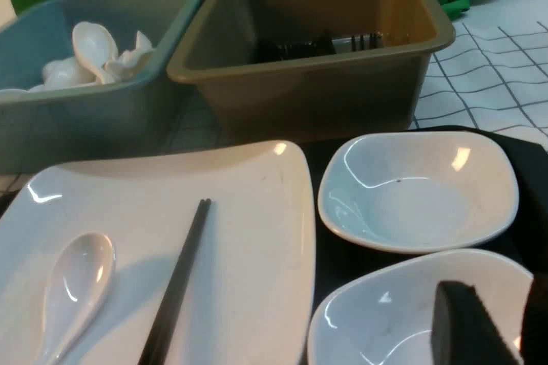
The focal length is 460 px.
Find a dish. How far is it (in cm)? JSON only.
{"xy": [422, 202], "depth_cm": 35.0}
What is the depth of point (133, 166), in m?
0.40
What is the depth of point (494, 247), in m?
0.31
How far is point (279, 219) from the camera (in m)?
0.35
